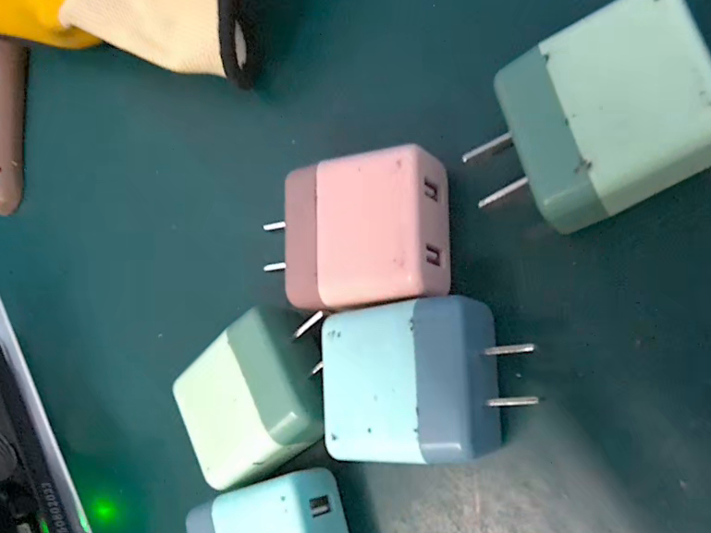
Q1. Can you measure the pink plug @ x=369, y=226 to the green plug @ x=619, y=106?
A1. roughly 2.7 inches

Q2. how wide is the pink plug @ x=369, y=226, more than 4 inches? Write 1 for yes and 0 for no.
A2. 0

Q3. What's the distance from my viewpoint to the pink plug @ x=369, y=226?
A3. The pink plug @ x=369, y=226 sits about 7.0 inches away.

